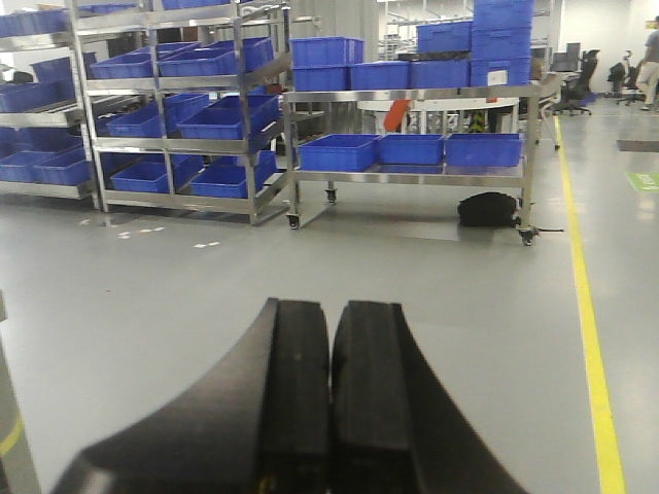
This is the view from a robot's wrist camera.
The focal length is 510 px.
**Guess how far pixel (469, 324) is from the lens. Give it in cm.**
Maybe 205.0 centimetres.

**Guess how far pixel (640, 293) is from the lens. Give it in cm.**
Maybe 228.1 centimetres.

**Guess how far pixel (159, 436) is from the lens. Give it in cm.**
Maybe 6.4 centimetres.

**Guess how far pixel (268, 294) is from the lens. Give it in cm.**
Maybe 241.2 centimetres.

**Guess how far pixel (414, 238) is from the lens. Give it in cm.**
Maybe 295.1 centimetres.

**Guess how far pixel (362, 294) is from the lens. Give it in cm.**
Maybe 235.0 centimetres.

